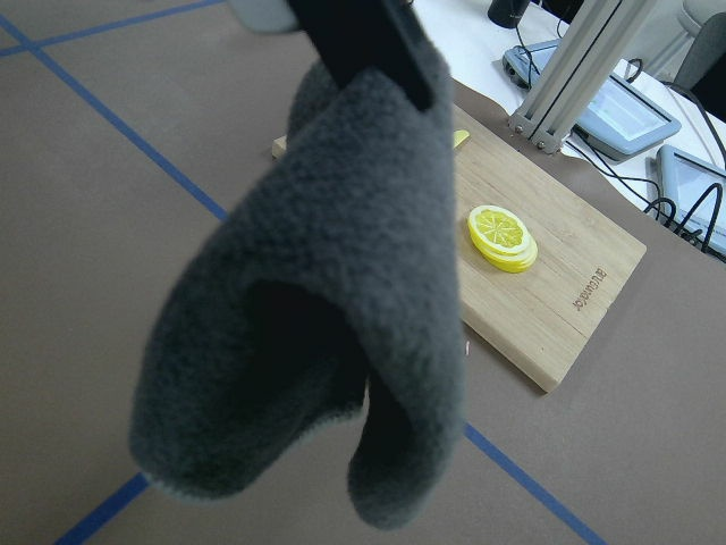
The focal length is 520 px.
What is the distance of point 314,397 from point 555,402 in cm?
34.4

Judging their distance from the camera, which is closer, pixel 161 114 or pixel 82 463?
pixel 82 463

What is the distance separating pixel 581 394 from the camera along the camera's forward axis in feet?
1.415

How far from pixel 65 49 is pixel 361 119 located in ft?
1.759

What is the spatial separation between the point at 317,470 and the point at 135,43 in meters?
0.469

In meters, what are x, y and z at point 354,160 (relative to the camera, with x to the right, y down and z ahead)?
(-0.002, -0.020, 0.095)

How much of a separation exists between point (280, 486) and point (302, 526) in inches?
1.03

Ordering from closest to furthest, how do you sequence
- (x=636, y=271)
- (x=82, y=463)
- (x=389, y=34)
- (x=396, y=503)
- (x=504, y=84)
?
(x=389, y=34), (x=396, y=503), (x=82, y=463), (x=636, y=271), (x=504, y=84)

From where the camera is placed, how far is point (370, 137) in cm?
9.7

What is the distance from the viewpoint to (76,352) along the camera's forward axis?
1.106 feet

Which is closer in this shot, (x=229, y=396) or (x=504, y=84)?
(x=229, y=396)

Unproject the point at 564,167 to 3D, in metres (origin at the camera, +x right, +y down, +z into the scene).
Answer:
(0.239, -0.123, 0.626)

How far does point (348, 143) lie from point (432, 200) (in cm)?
1.9

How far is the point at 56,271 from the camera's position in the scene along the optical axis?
367mm

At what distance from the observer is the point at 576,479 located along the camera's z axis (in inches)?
15.06

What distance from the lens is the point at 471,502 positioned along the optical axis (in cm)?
35.0

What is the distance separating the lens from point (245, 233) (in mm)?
92

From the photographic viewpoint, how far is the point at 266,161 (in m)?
0.493

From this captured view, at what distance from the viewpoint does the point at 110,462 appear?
11.98 inches

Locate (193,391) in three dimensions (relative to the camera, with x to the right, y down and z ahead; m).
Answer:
(-0.034, 0.024, 0.103)

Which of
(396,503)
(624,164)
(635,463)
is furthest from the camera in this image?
(624,164)

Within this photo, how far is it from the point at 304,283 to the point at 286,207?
1.4cm
